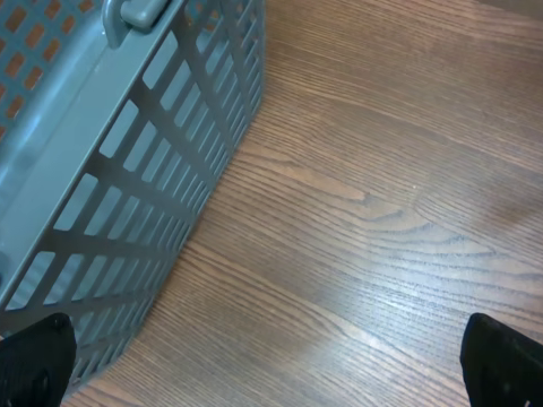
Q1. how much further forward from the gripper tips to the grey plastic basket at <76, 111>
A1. 0.060 meters

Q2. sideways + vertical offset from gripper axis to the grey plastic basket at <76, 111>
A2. 0.065 meters to the left and 0.045 meters up

